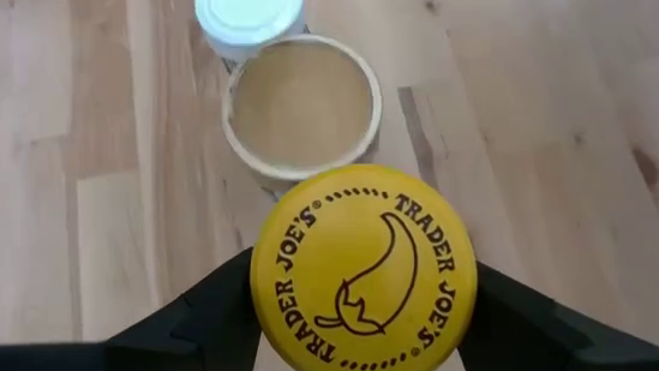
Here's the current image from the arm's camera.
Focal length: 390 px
Tell which is farther away: the surface at 66,23 or the surface at 163,327.
Answer:
the surface at 66,23
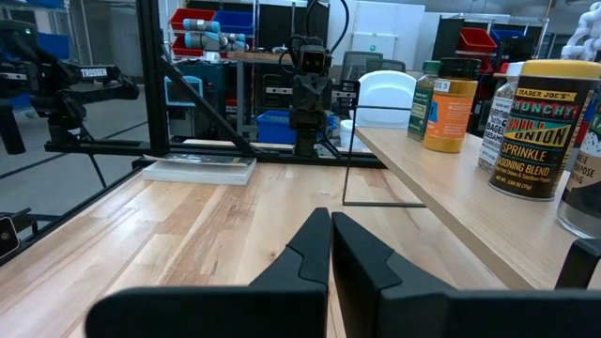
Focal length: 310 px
Tell which is farther away: the surface at 26,248 or the surface at 353,161.
Answer:
the surface at 353,161
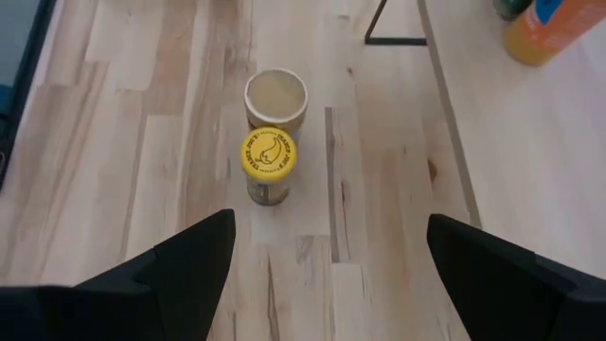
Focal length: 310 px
Tell which is farther away: the surface at 224,171 or the surface at 507,32.
Answer:
the surface at 224,171
